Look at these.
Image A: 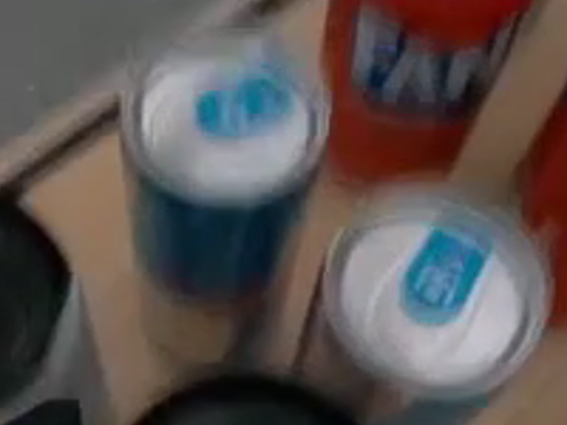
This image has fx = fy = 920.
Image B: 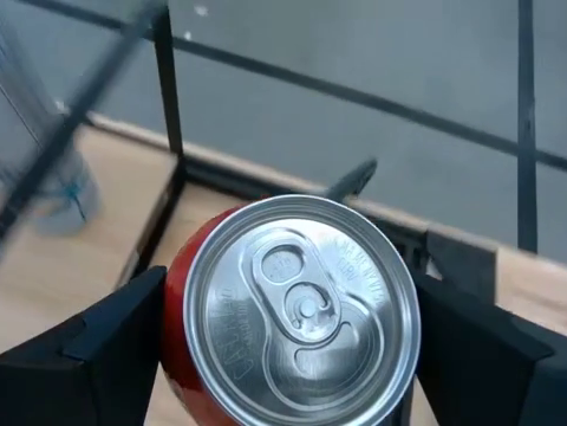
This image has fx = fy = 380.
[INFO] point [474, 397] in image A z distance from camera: 20.1 cm
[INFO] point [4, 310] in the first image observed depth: 17.4 cm
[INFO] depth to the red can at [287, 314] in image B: 8.5 cm
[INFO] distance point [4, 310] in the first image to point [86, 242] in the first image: 17.7 cm
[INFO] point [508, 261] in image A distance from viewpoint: 21.3 cm
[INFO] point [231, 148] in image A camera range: 22.4 cm
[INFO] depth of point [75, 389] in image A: 18.6 cm
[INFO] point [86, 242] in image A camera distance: 35.0 cm
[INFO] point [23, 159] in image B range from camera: 18.3 cm
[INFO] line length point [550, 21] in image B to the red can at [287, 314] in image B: 259.3 cm
